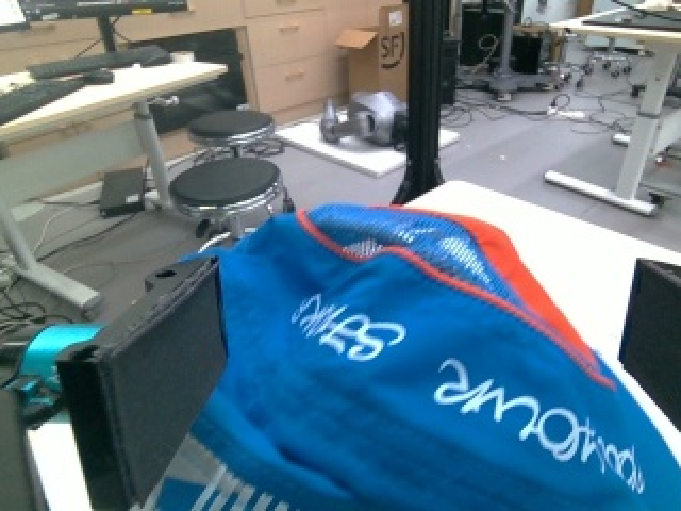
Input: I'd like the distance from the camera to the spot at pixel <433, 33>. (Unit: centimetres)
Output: 128
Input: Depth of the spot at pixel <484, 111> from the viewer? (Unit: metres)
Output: 3.05
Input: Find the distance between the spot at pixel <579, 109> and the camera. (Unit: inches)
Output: 118
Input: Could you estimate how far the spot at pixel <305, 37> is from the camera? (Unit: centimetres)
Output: 283
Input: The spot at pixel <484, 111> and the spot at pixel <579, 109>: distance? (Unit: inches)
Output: 26
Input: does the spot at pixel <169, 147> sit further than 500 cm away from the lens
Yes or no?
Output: no
